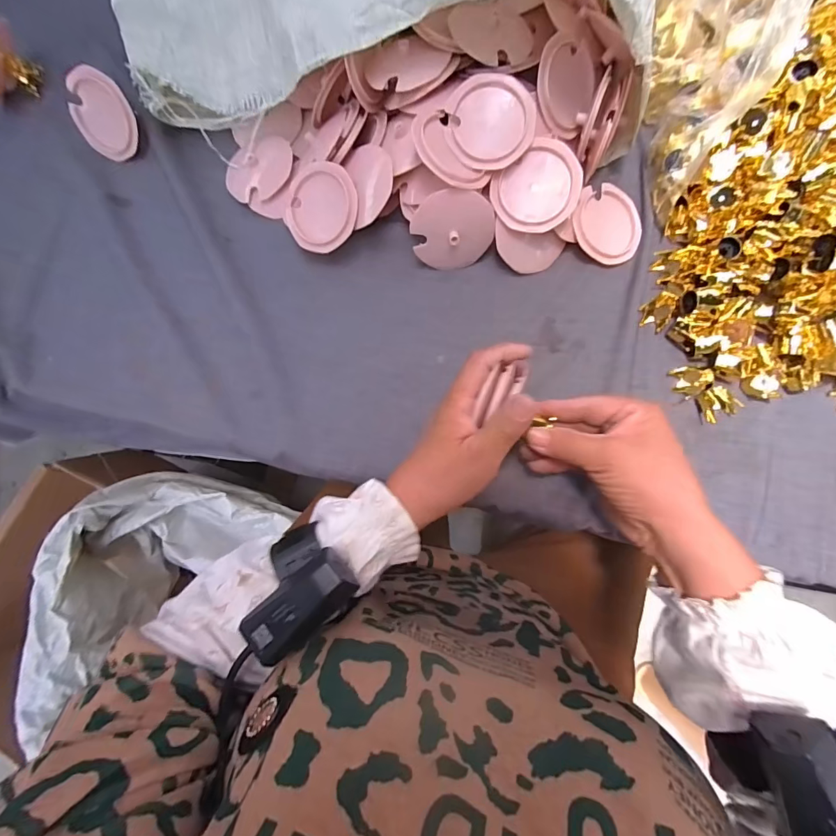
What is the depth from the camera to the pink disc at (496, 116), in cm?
35.7
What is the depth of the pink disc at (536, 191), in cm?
36.9
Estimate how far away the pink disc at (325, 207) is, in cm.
39.2
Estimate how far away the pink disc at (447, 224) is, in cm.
37.9
